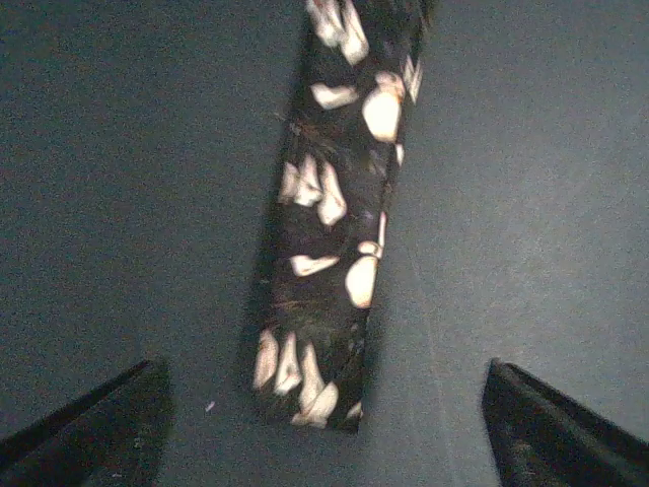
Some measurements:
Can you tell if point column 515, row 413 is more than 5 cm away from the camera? yep
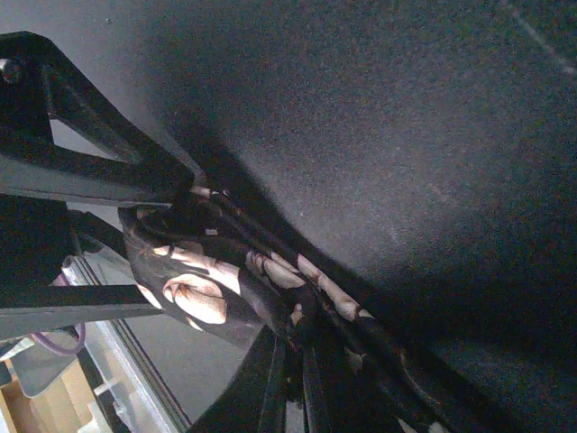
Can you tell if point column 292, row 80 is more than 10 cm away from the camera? nope
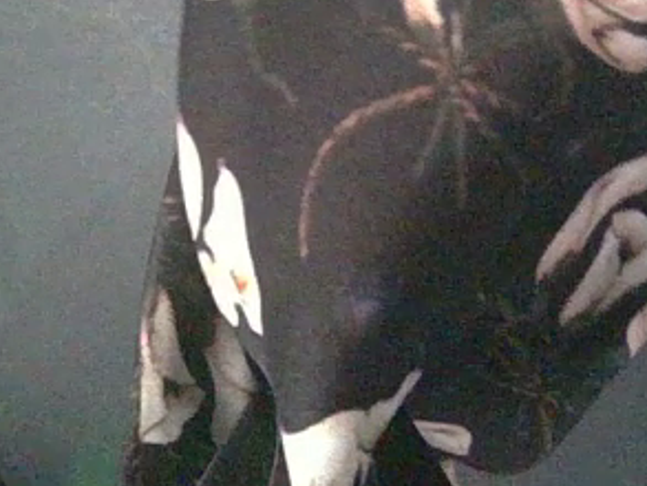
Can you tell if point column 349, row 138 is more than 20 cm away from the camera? nope
